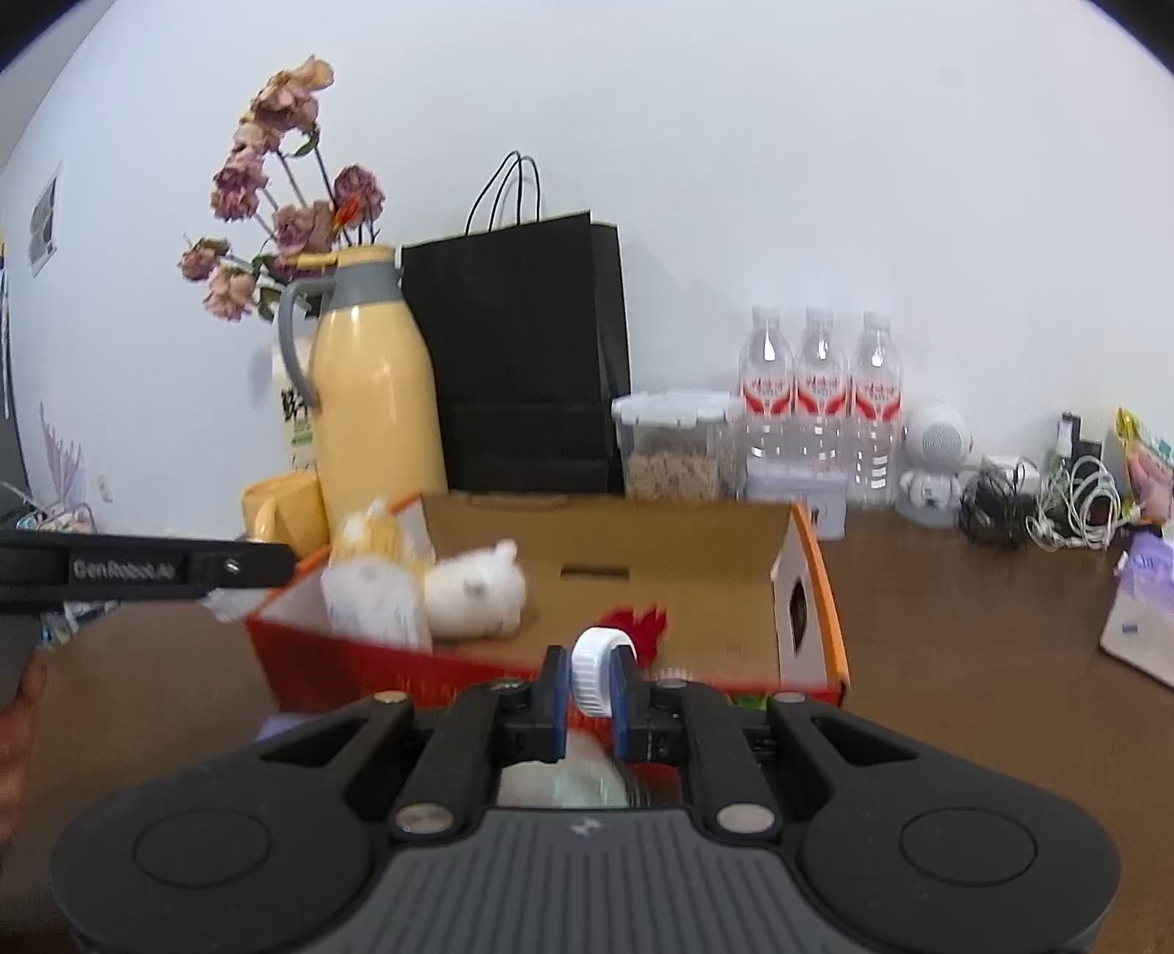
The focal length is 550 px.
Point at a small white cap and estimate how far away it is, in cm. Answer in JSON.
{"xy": [593, 647], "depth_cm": 14.4}
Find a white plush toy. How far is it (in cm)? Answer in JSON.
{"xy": [475, 594], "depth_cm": 34.2}
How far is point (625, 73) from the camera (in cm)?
50.0
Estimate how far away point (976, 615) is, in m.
0.35
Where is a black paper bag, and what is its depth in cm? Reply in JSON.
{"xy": [519, 310], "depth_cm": 55.1}
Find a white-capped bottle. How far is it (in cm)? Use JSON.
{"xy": [874, 362], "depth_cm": 52.1}
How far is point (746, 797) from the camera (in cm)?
6.0
